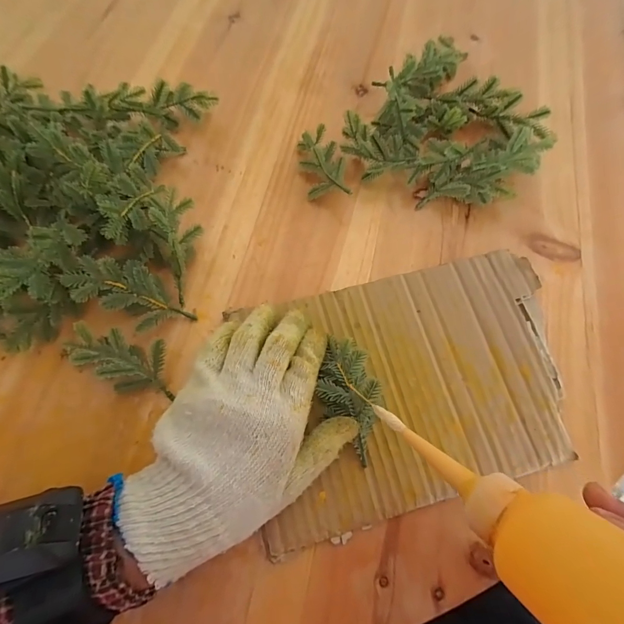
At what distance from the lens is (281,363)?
0.780 ft

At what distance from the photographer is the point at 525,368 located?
0.281 meters

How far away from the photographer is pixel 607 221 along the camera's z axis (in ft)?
1.153

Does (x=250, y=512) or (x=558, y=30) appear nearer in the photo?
(x=250, y=512)

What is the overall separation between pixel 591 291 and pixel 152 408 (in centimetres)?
37.6

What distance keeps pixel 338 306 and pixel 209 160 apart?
7.78 inches

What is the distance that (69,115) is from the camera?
0.336 m

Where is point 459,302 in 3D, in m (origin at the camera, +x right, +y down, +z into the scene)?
(0.121, -0.008, 0.301)

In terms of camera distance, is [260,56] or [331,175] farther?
[260,56]

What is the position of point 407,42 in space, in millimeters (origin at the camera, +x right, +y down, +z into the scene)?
(113, -322, 438)

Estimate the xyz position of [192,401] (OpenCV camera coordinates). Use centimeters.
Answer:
(-7.1, 5.3, 21.8)

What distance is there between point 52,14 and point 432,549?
2.203ft

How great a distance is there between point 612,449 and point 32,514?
1.177 ft

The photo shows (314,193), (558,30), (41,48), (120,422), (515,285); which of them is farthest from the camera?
(558,30)

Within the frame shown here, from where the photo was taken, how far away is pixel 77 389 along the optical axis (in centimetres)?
27.3

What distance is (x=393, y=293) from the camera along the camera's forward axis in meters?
0.304

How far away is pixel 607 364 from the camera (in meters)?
0.299

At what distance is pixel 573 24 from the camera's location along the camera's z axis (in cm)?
47.4

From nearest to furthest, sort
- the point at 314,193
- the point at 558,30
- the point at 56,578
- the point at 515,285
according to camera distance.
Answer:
the point at 56,578, the point at 515,285, the point at 314,193, the point at 558,30

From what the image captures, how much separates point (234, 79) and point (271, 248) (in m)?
0.220

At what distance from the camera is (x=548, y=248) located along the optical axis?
338 mm

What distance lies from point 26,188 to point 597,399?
49.0 cm

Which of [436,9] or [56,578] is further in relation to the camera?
[436,9]
